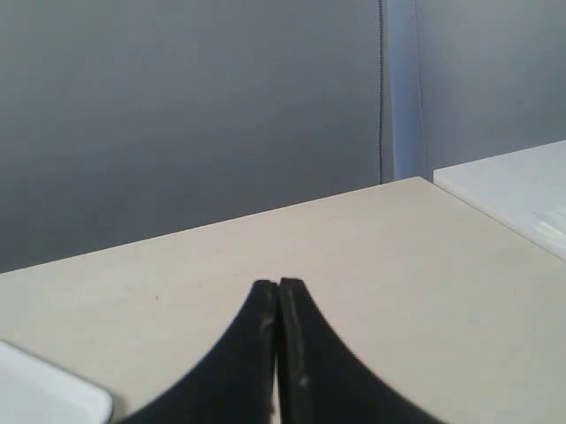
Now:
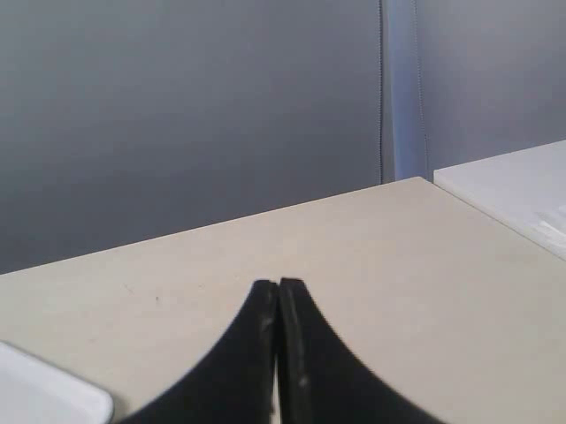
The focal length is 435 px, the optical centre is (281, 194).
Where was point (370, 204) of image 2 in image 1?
[370, 204]
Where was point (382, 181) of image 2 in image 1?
[381, 181]
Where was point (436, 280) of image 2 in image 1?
[436, 280]
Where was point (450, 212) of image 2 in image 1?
[450, 212]
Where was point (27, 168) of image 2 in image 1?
[26, 166]
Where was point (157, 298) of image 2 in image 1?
[157, 297]
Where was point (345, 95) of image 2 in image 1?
[345, 95]
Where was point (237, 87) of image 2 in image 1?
[237, 85]
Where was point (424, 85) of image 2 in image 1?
[424, 84]
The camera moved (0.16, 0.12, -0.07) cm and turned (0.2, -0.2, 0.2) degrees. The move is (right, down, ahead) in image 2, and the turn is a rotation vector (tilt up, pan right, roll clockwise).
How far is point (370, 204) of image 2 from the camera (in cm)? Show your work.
Same point in image 1: (370, 204)
Lens distortion: small
Without the rotation = (370, 204) rotated by (-0.2, 0.2, -0.2) degrees = (372, 205)
Parallax in x = 372 - 370 = 2 px, too small to triangulate
Estimated depth ≈ 68.7 cm
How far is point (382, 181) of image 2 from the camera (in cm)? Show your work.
Same point in image 1: (381, 181)
Lens distortion: small
Without the rotation = (381, 181) rotated by (-0.2, 0.2, -0.2) degrees = (383, 182)
Parallax in x = 383 - 382 = 1 px, too small to triangulate
Estimated depth ≈ 106.7 cm
